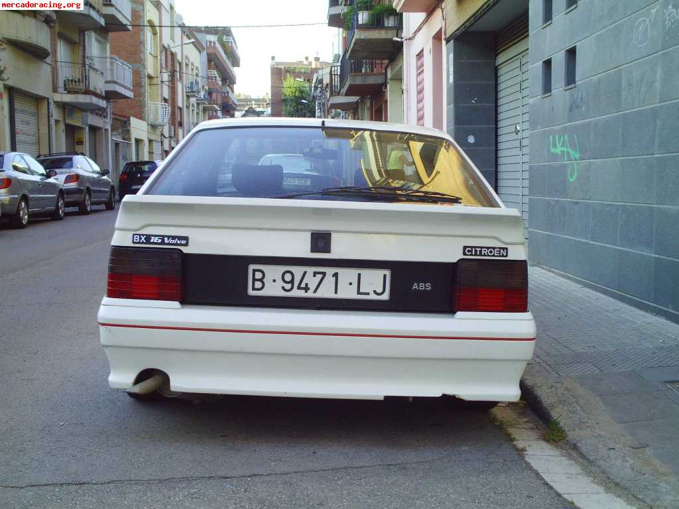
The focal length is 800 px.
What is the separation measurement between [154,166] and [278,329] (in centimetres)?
2574

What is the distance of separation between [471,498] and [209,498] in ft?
3.37

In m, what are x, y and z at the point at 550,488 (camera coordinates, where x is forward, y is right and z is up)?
(3.30, 0.88, -0.97)

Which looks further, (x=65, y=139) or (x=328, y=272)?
(x=65, y=139)

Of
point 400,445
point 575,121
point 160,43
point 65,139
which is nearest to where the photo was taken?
point 400,445

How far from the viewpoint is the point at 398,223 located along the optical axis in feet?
11.4

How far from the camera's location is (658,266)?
628cm

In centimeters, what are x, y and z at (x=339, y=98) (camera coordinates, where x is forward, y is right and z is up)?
(3497, -1, 687)

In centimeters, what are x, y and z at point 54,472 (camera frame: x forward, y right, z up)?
(333, -119, -91)

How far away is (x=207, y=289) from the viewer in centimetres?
350

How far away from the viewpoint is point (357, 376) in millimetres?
3492

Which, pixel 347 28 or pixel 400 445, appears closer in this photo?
pixel 400 445

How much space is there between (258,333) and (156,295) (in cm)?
49

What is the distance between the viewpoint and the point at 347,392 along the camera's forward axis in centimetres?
349

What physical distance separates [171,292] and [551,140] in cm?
626

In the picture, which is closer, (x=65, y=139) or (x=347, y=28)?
(x=347, y=28)

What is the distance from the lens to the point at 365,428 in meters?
4.02

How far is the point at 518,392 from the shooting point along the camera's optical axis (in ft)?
11.9

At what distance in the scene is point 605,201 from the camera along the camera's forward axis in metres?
7.31

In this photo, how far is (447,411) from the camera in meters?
4.37

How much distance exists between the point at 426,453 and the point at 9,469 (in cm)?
182

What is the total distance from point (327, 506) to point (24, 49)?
90.7 feet

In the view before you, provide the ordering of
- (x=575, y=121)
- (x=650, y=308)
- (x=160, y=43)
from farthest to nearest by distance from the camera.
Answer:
(x=160, y=43), (x=575, y=121), (x=650, y=308)
